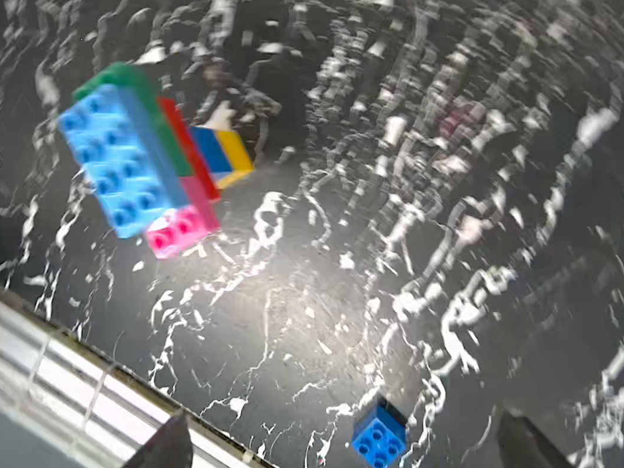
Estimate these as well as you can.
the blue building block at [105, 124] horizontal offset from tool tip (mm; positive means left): 118
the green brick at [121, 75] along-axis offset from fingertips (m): 0.151
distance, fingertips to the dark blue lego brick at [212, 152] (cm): 21.0
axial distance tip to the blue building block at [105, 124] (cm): 12.3
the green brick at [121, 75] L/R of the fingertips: left
